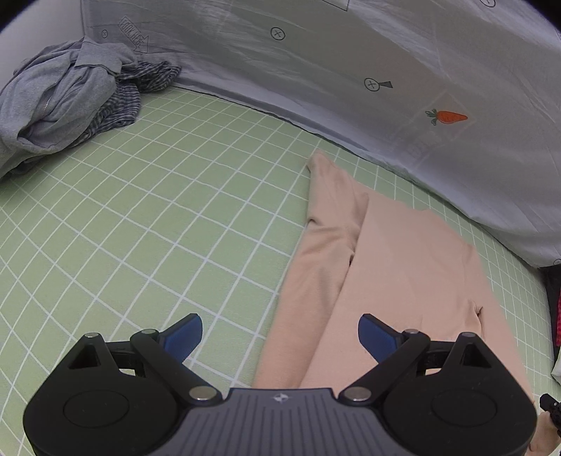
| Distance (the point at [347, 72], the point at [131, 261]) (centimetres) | 43.5 |
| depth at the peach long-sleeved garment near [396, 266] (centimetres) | 28.1 |
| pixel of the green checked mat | [147, 218] |
